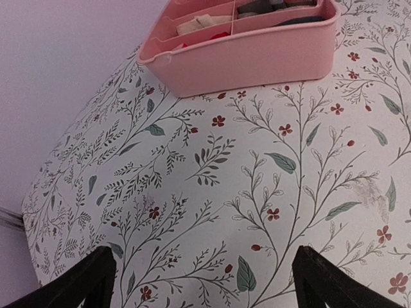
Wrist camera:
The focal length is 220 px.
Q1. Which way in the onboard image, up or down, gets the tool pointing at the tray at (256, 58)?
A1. Up, in its own frame.

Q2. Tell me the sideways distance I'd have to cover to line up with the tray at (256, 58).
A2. Probably 5 centimeters right.

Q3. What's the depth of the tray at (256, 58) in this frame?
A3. 21 centimeters or so.

